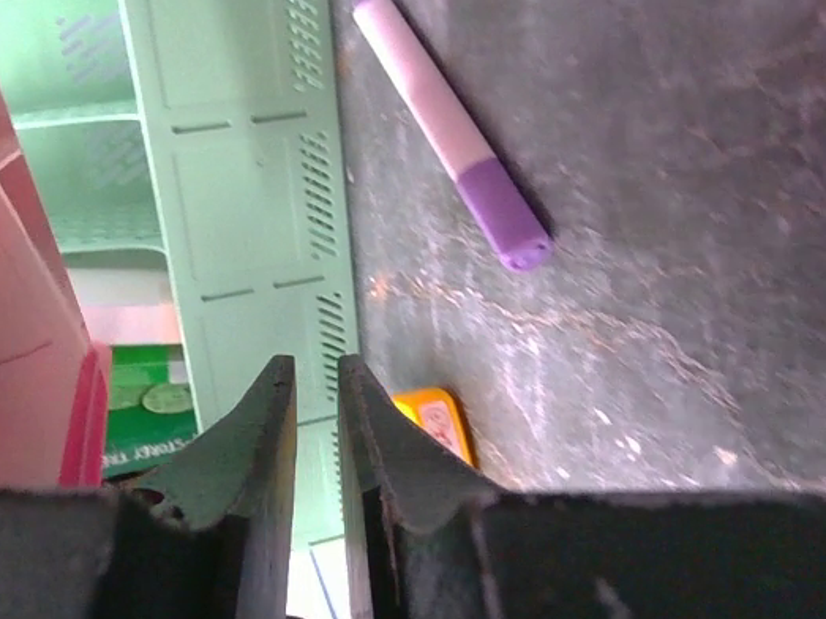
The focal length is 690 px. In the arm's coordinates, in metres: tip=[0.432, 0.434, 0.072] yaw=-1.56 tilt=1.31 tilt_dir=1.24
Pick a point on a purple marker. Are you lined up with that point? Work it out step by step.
Purple marker: pixel (515, 232)
Going straight down, the gripper lands at: (562, 323)
Error right in the picture ≈ -0.014 m
Error up in the picture ≈ 0.018 m
Picture right, in the arm's axes = (cos(yaw), sin(yaw)) = (cos(-1.56), sin(-1.56)) = (0.011, -1.000)
Picture up, in the arm's axes = (-sin(yaw), cos(yaw)) = (1.000, 0.011)
Move = error right * picture right + error up * picture up = -0.014 * (0.011, -1.000) + 0.018 * (1.000, 0.011) = (0.018, 0.014) m
Target = tip + move = (0.432, 0.434) + (0.018, 0.014) = (0.450, 0.448) m
Length of the move = sqrt(0.018^2 + 0.014^2) = 0.023 m
Lined up (within 0.02 m)? 0.023 >= 0.02, so no
